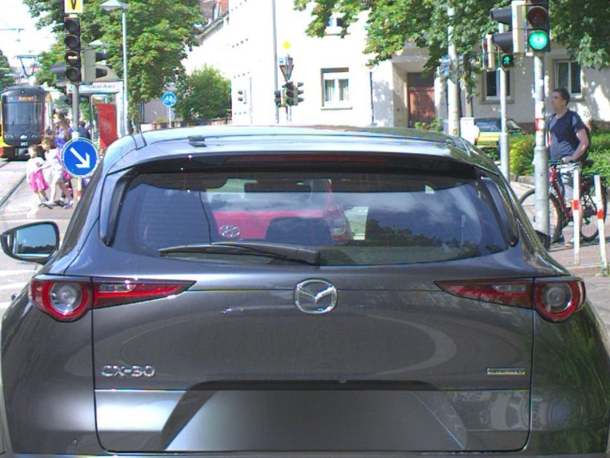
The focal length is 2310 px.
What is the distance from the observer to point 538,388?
614 centimetres

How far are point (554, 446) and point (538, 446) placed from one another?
0.05m

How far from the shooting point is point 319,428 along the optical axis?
6199 mm

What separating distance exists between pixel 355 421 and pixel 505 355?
0.44 metres

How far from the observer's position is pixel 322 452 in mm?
6236

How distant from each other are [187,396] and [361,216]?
2346 mm

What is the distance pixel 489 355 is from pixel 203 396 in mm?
762

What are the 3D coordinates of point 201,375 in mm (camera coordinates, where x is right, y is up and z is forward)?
(-273, -383, 6104)

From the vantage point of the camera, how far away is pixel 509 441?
20.4ft

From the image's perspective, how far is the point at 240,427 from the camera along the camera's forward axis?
626cm

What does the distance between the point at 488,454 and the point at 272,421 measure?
1.90ft

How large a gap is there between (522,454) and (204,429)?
840 millimetres

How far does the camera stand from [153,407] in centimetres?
615

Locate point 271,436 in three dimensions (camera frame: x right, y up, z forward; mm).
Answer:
(-90, -550, 6175)

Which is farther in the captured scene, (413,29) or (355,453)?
(413,29)

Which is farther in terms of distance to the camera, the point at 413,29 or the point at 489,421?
the point at 413,29

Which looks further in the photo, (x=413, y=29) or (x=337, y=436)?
(x=413, y=29)

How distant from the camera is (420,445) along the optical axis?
244 inches

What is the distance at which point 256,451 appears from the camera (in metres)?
6.28

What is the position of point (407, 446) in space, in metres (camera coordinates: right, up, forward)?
(0.28, -0.59, 6.33)

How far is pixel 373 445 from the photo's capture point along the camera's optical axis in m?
6.30
